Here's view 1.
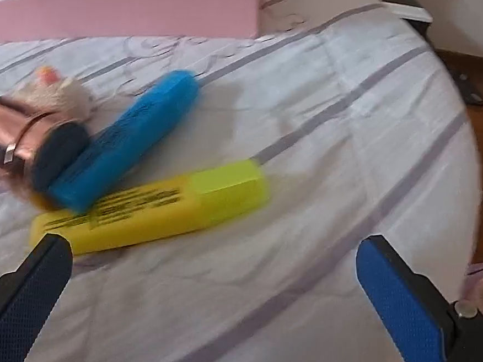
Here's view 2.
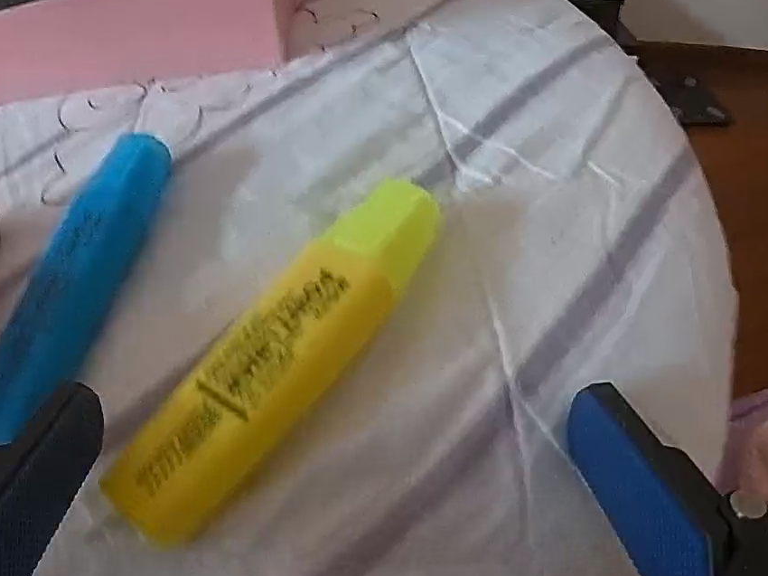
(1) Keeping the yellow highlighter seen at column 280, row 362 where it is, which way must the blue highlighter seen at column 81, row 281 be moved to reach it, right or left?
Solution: Right
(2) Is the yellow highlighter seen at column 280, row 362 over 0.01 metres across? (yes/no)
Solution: Yes
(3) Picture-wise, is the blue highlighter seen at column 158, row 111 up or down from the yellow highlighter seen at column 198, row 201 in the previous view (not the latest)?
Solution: Up
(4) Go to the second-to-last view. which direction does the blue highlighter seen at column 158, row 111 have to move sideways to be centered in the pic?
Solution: Right
